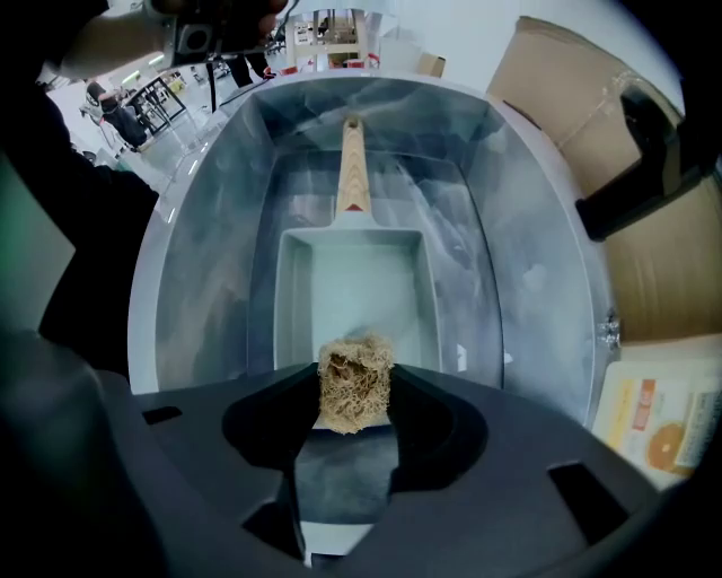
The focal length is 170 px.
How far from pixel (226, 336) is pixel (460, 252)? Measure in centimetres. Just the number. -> 30.5
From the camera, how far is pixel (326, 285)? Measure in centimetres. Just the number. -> 19.6
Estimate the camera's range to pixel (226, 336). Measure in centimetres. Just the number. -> 13.9
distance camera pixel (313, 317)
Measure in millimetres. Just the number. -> 187
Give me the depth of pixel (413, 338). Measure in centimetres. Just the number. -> 18.8
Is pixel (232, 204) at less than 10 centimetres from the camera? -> no
